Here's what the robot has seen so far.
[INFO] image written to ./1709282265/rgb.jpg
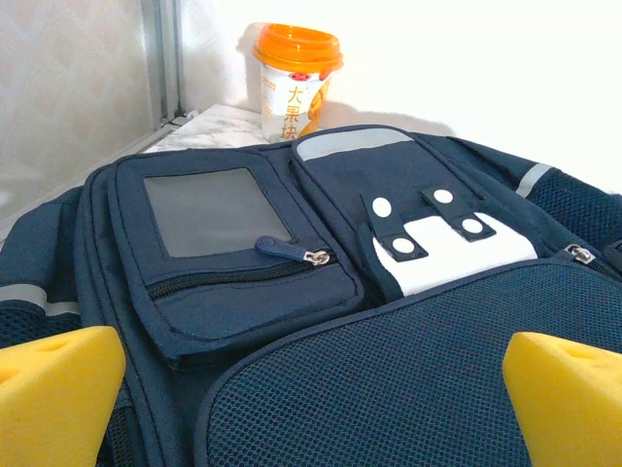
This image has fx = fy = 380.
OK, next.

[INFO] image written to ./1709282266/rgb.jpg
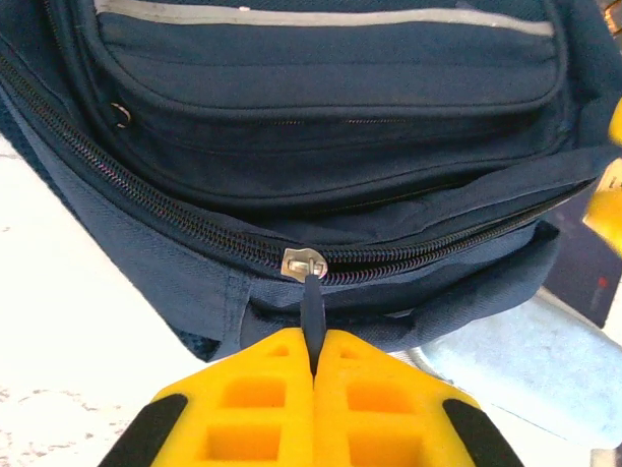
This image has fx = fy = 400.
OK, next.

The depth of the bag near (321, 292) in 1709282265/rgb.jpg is 198 mm.
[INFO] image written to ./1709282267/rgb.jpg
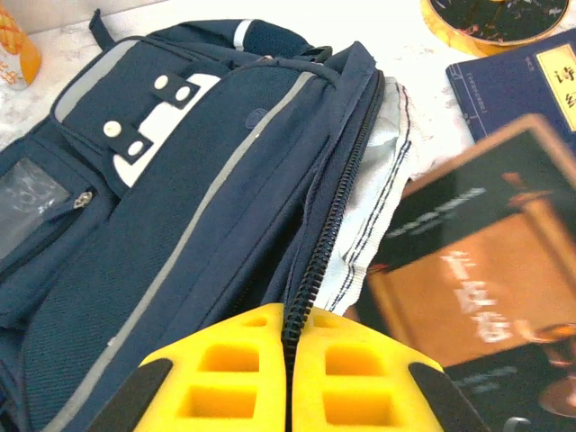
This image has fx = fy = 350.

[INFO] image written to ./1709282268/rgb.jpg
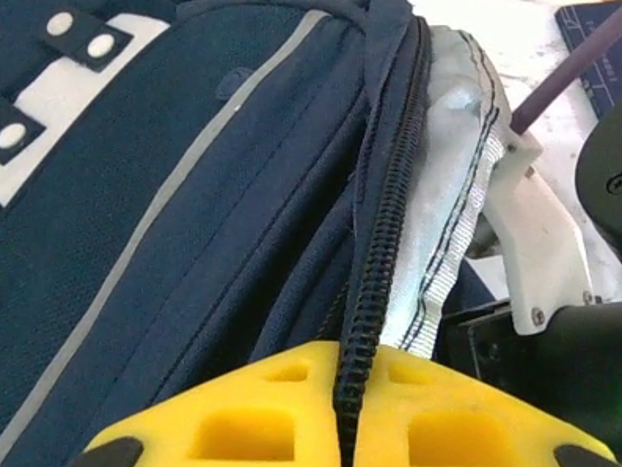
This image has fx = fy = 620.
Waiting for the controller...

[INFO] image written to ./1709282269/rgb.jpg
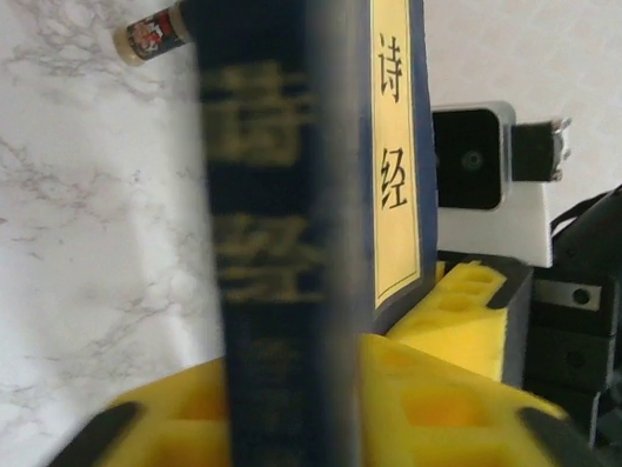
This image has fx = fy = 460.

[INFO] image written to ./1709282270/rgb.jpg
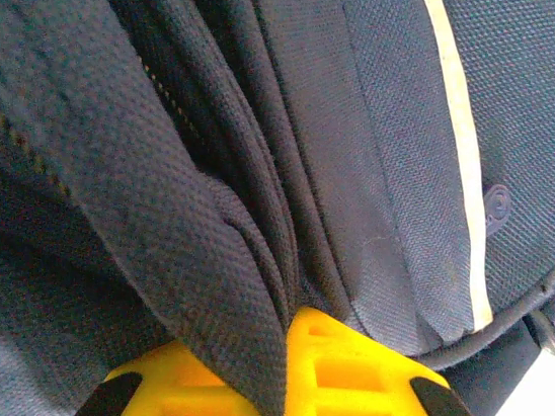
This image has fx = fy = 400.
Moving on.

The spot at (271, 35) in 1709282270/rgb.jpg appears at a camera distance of 72 mm.
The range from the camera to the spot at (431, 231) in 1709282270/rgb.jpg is 109 mm.
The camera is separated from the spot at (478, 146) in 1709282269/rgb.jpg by 179 mm.
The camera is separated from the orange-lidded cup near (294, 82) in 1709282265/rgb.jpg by 379 mm.
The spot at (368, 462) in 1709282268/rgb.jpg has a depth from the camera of 64 mm.
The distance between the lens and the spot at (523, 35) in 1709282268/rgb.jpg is 415 mm.
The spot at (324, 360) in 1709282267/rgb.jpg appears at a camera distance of 67 mm.
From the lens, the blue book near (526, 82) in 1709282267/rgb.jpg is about 361 mm away.
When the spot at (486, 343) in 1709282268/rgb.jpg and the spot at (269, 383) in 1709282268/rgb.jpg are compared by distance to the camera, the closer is the spot at (269, 383) in 1709282268/rgb.jpg.
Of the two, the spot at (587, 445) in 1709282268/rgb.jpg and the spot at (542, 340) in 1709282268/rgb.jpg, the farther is the spot at (542, 340) in 1709282268/rgb.jpg.
